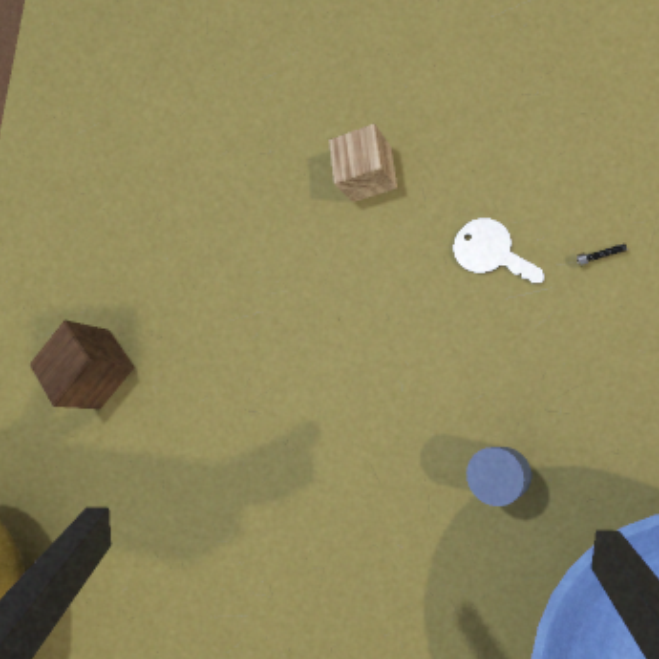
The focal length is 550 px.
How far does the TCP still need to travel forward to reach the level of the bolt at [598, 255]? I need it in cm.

About 14.7 cm, forward only.

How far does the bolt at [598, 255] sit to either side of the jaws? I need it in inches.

Just about 4.3 in right.

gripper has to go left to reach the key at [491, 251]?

no

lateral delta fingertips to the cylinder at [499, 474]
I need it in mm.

59 mm right to line up with the cylinder at [499, 474].

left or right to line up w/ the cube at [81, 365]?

The answer is left.

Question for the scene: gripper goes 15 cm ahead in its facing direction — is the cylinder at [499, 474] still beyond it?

no

